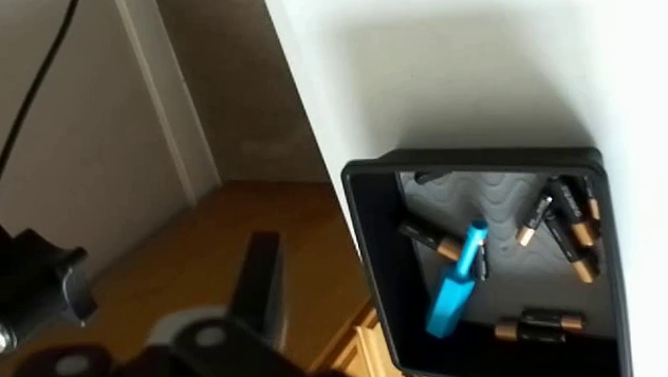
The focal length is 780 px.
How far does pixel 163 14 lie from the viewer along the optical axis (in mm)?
1612

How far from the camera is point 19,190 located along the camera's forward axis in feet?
4.459

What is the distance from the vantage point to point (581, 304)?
1.759ft

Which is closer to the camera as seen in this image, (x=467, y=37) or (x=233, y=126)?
(x=467, y=37)

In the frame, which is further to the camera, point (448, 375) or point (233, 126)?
point (233, 126)

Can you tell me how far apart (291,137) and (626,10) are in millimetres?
1205

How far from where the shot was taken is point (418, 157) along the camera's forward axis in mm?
518

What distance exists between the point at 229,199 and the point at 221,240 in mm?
196

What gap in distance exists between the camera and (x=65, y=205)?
1437 millimetres

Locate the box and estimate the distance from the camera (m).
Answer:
(552,369), 0.550 m

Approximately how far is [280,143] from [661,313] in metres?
1.171

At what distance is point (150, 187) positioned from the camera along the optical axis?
1605 mm

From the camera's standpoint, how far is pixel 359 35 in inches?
20.39

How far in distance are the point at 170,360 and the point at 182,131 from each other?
1.586 meters

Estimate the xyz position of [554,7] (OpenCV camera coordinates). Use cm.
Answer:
(12.8, -10.5, 44.2)

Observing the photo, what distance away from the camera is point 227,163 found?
1.733m

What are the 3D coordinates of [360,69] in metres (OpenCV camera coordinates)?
(0.019, -0.082, 0.531)

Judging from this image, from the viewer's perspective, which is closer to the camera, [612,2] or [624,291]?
[612,2]
